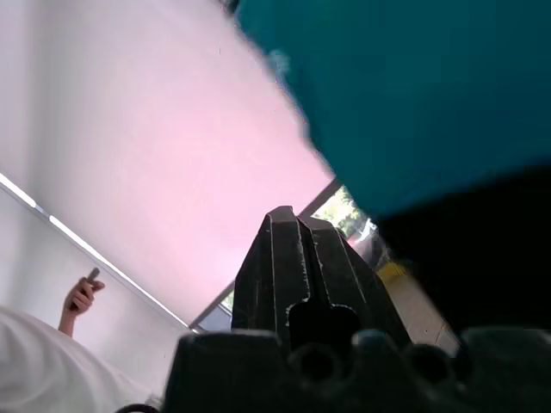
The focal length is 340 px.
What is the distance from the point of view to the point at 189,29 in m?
0.79

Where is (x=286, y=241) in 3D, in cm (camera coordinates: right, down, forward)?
(0.3, 0.9, 8.6)

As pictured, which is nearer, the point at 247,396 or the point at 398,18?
the point at 247,396

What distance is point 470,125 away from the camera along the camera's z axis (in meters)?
0.08

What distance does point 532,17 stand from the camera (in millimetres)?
78

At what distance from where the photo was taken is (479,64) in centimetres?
7.6

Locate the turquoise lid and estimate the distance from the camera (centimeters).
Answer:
[414, 87], 8.6 centimeters

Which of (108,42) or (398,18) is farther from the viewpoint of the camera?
(108,42)

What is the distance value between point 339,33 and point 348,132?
0.03 metres

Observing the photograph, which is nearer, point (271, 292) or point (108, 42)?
point (271, 292)

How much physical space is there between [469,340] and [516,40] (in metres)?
0.07

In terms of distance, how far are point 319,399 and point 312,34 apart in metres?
0.09

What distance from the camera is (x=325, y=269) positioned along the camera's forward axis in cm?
7.6

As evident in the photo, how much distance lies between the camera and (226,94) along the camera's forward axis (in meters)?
0.85

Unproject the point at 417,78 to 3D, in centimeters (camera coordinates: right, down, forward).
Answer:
(3.6, -3.1, 8.4)

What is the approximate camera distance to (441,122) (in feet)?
0.28

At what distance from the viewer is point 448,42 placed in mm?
80

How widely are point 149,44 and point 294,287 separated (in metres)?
0.94
